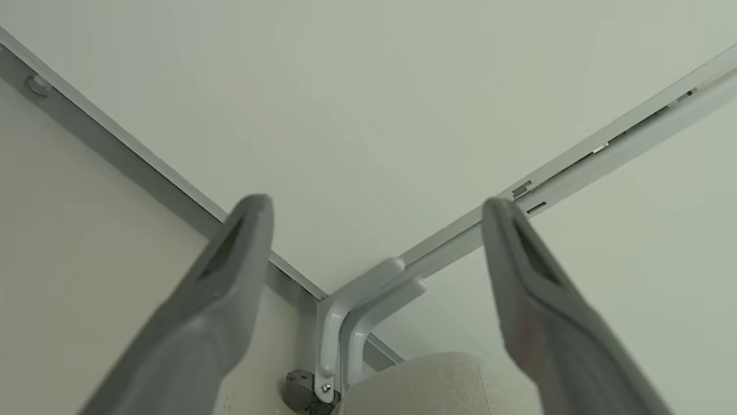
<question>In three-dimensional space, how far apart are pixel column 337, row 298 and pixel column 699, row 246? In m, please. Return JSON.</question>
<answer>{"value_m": 0.668}</answer>
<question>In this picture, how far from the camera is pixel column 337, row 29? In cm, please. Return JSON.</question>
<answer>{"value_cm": 69.9}</answer>
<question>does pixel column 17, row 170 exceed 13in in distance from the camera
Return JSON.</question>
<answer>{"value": true}</answer>
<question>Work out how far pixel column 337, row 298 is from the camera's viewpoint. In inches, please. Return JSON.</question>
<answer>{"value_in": 38.4}</answer>
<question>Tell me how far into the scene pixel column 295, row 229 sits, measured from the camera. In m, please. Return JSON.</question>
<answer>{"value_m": 0.896}</answer>
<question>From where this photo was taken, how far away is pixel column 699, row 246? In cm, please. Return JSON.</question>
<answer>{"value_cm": 96.4}</answer>
